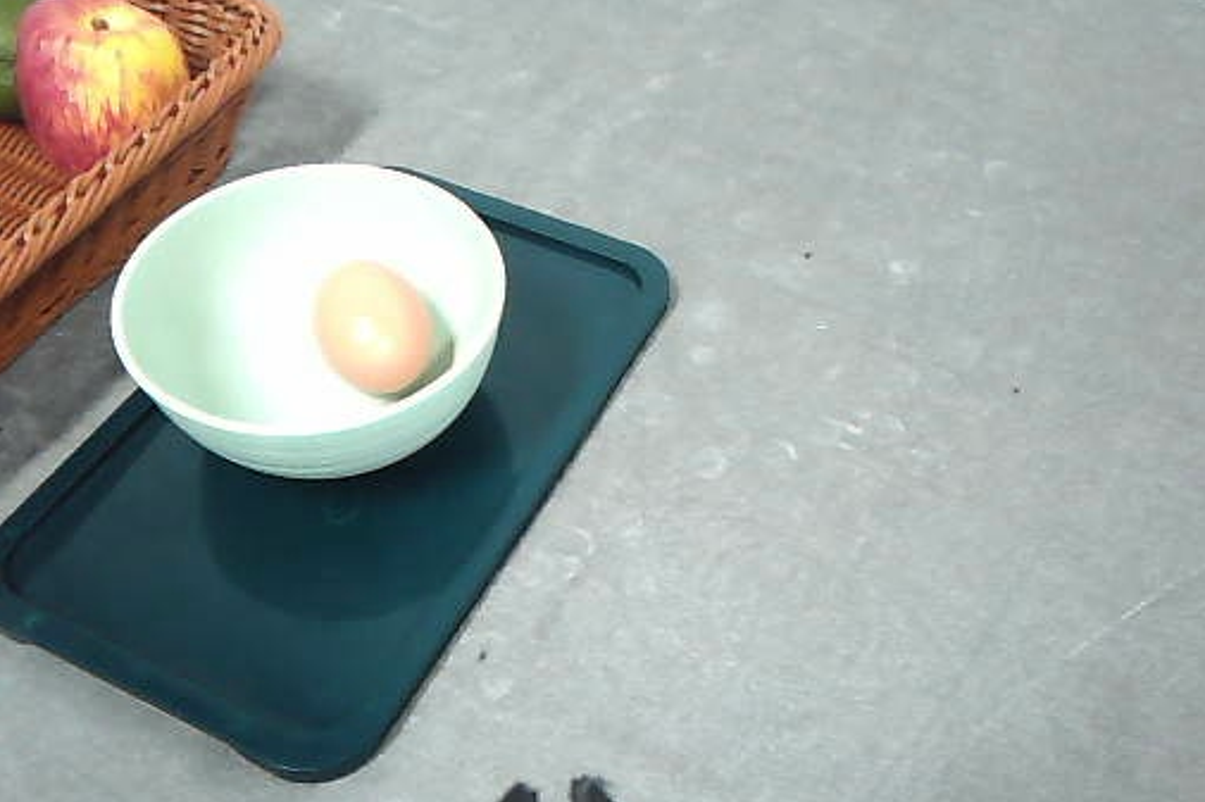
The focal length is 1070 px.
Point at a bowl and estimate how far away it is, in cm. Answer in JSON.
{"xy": [210, 315], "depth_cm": 40.2}
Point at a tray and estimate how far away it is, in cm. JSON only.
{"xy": [279, 612], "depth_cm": 36.9}
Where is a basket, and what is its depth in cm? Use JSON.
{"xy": [15, 236], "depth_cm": 39.2}
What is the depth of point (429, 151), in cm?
51.3
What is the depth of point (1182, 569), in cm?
38.2
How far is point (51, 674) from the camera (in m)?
0.360
